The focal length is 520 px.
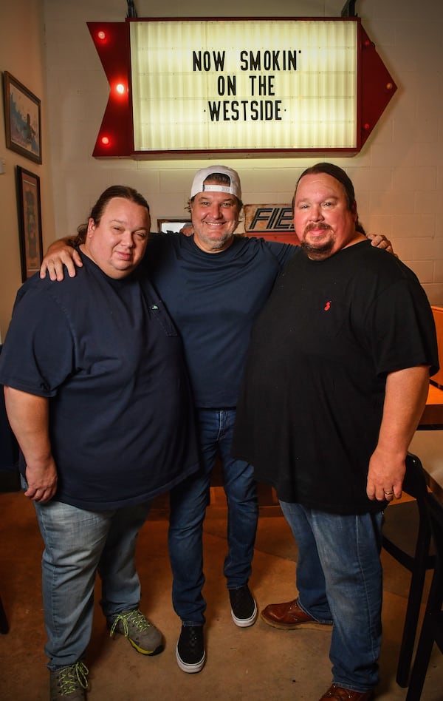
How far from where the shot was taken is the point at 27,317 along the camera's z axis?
143 centimetres

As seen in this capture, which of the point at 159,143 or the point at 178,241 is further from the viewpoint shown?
the point at 159,143

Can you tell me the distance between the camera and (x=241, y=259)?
193 cm

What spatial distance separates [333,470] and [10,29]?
3381 mm

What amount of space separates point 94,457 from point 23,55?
3138 millimetres

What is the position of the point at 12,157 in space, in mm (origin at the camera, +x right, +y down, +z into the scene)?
(-1325, -1218, 3320)

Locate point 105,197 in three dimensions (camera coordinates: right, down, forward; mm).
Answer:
(-358, -469, 1614)

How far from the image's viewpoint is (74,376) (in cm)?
150

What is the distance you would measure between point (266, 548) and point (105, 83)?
3.49 metres

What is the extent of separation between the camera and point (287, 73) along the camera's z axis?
12.6 feet

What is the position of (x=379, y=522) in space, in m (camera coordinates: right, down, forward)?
(0.46, 0.50, 1.53)

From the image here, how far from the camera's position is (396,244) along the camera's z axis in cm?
431

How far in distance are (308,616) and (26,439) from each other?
1.34m

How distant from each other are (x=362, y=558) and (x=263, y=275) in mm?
986

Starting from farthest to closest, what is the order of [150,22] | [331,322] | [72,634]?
[150,22] → [72,634] → [331,322]

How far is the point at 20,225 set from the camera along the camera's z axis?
344 centimetres

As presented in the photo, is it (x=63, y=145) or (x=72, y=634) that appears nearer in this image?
(x=72, y=634)

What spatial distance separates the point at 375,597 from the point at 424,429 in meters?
1.23

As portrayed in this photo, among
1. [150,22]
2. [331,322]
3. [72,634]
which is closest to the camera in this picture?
[331,322]

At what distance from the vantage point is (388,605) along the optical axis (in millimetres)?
2215

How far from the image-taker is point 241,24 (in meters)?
3.77

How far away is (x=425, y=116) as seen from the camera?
418cm

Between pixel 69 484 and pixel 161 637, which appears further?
pixel 161 637
